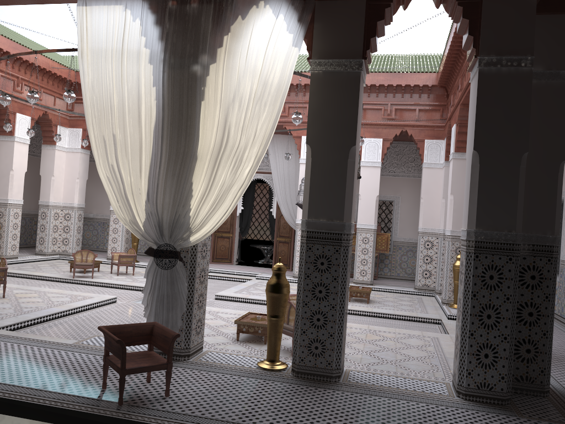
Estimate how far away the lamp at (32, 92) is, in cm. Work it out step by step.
Opposite edges: (36, 53), (28, 101)
Real size ≈ 33.0 cm
Apparent size = √((36 - 28)² + (101 - 53)²) = 49 px
Focal length ≈ 490 px
Distance from the camera = focal length · real size / apparent size = 490 · 33.0 / 49 = 330.0 cm
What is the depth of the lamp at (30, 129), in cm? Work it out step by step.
Opposite edges: (32, 104), (32, 137)
Real size ≈ 33.9 cm
Apparent size = 137 - 104 = 33 px
Distance from the camera = focal length · real size / apparent size = 490 · 33.9 / 33 = 503.4 cm
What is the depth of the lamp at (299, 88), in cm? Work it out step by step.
Opposite edges: (301, 78), (294, 124)
Real size ≈ 31.5 cm
Apparent size = √((301 - 294)² + (124 - 78)²) = 47 px
Distance from the camera = focal length · real size / apparent size = 490 · 31.5 / 47 = 328.4 cm
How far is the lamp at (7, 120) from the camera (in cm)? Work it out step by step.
Opposite edges: (5, 93), (7, 132)
Real size ≈ 37.7 cm
Apparent size = √((7 - 5)² + (132 - 93)²) = 39 px
Distance from the camera = focal length · real size / apparent size = 490 · 37.7 / 39 = 473.7 cm
